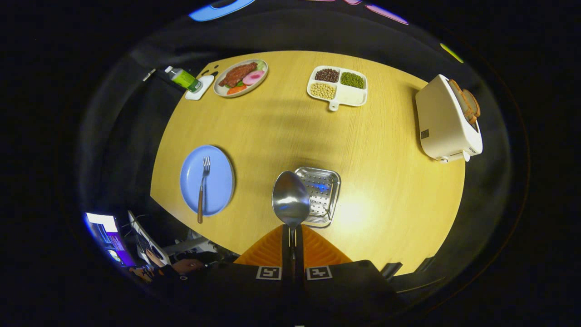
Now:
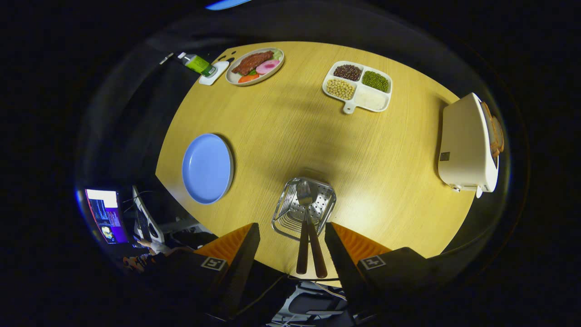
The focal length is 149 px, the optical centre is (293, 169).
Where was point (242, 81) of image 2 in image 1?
[231, 93]
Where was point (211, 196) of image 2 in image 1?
[215, 207]
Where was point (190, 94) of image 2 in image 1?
[177, 110]
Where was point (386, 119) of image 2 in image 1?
[367, 111]
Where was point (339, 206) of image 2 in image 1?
[343, 194]
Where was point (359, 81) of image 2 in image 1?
[338, 82]
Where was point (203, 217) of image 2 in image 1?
[209, 231]
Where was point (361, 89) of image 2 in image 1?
[341, 88]
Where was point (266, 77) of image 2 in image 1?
[253, 87]
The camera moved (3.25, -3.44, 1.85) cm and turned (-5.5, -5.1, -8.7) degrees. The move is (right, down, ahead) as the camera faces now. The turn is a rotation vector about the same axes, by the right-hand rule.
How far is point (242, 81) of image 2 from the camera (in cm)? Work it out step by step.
In image 1: (231, 93)
Lens distortion: too large to triangulate
Depth ≈ 36.4 cm
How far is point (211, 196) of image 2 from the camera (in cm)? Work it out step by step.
In image 1: (215, 207)
Lens distortion: too large to triangulate
Depth ≈ 35.1 cm
